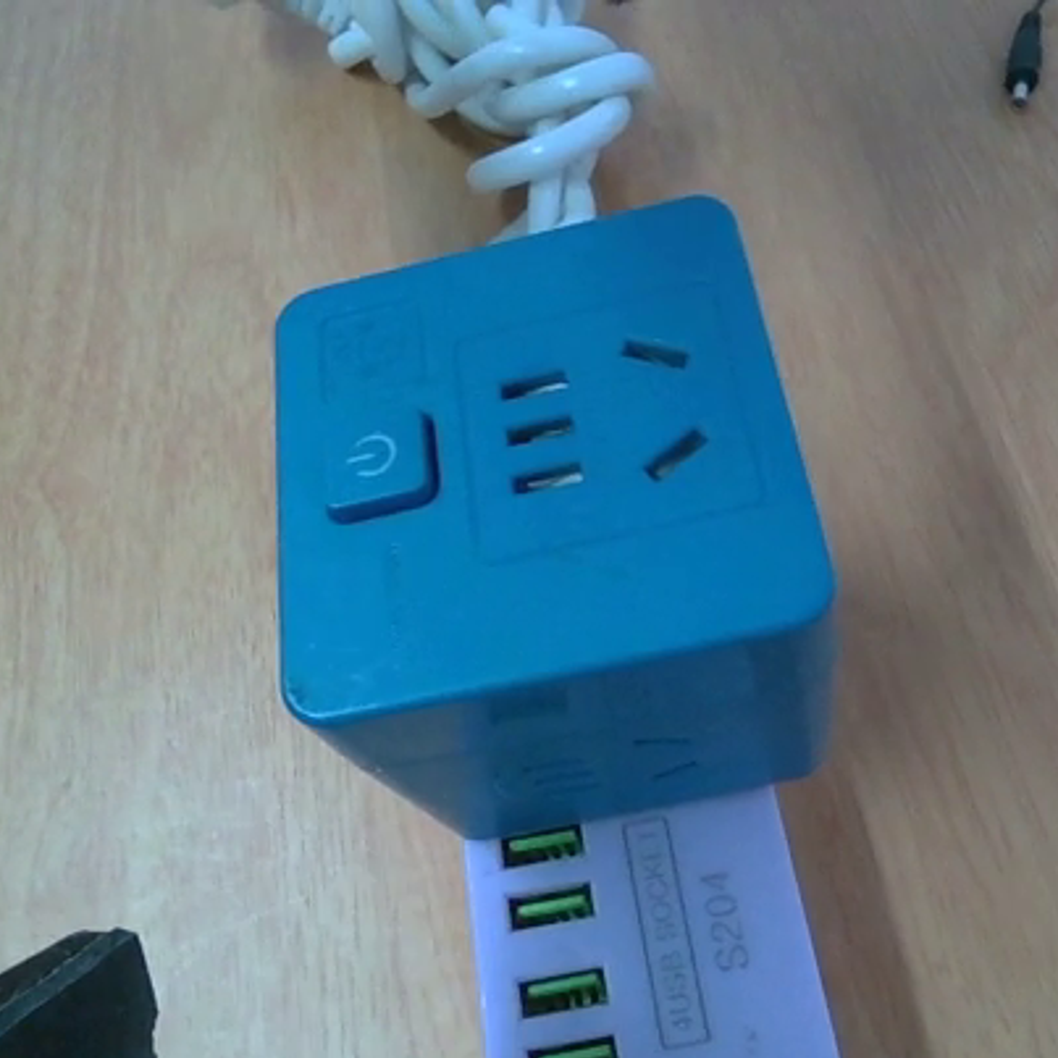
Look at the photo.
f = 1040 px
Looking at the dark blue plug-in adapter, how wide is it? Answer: 5.8 cm
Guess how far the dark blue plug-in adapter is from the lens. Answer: 10.8 cm
